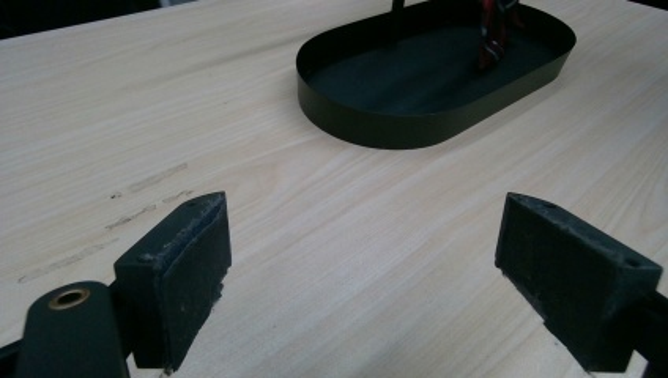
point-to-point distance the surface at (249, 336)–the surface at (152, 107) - 9 inches.
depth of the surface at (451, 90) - 12 inches.
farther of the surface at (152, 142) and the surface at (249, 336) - The surface at (152, 142).
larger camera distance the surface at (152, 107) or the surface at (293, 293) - The surface at (152, 107).
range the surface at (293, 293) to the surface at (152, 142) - 7 inches.
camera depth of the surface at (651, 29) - 17 inches.
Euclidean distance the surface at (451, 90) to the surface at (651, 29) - 13 inches.
